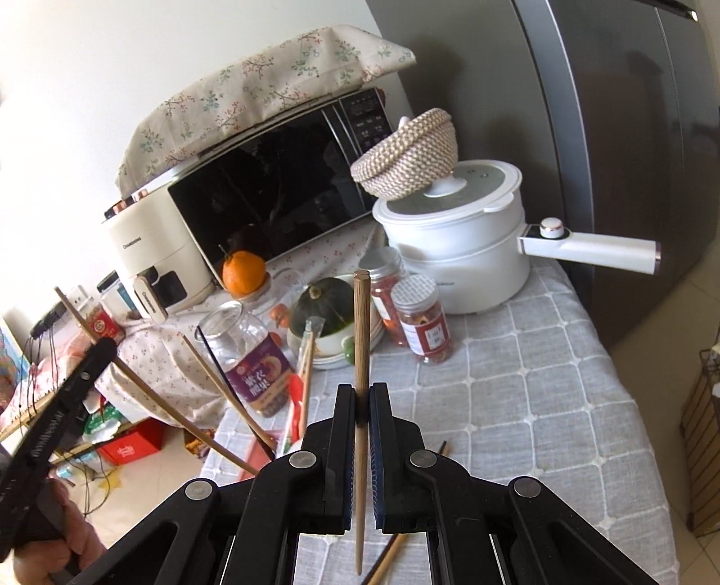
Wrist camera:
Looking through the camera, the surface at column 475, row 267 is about 0.438 meters away.
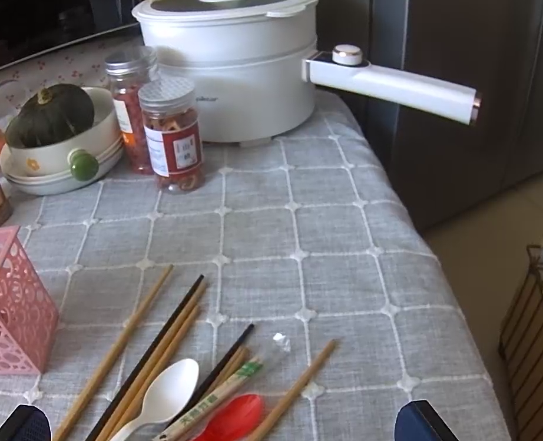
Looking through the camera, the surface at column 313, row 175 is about 0.500 meters away.
